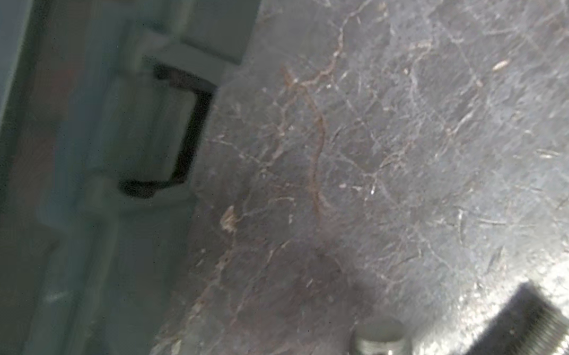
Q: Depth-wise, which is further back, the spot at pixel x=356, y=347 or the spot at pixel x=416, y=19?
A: The spot at pixel x=416, y=19
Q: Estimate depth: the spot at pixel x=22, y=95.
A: About 13.5 cm
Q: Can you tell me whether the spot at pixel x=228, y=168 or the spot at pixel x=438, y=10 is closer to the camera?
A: The spot at pixel x=438, y=10
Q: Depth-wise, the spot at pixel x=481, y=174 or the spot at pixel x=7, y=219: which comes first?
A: The spot at pixel x=481, y=174
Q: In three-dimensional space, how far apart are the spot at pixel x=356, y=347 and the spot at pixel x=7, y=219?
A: About 12.3 cm
